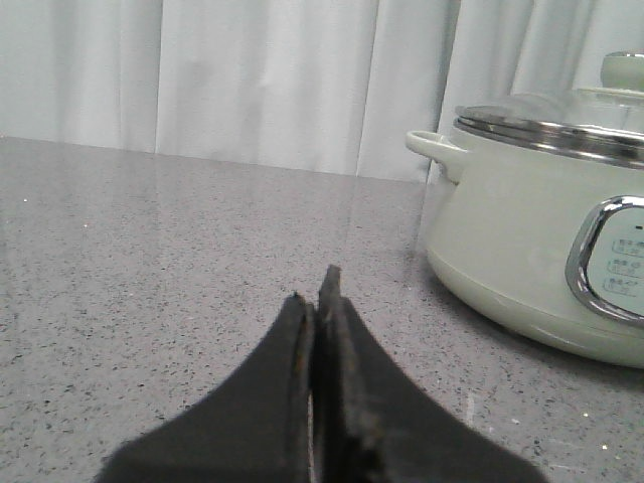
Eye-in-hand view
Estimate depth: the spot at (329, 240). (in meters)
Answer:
around 0.488 m
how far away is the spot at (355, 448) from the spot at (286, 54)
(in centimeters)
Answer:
around 72.9 cm
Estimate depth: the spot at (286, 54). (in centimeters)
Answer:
around 73.7 cm
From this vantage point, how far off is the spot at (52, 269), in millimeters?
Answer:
around 371 mm
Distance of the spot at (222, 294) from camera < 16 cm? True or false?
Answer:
false
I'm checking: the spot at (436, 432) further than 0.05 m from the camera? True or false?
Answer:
true
